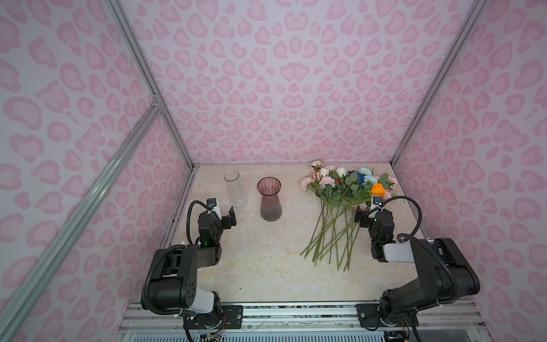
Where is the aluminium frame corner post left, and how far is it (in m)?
(139, 58), 0.807 m
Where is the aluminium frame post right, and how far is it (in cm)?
(412, 130), 106.6 cm
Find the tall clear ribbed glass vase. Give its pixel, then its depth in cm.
(231, 175), 92.1 cm
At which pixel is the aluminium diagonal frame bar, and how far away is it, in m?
(68, 228), 0.541 m
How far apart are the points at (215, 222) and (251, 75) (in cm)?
61.7
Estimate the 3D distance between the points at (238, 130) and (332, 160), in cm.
56.0
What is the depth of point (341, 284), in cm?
82.7
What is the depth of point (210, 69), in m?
0.88
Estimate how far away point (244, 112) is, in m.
1.03
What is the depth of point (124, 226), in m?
0.77
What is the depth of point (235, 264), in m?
0.87
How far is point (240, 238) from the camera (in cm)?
95.0
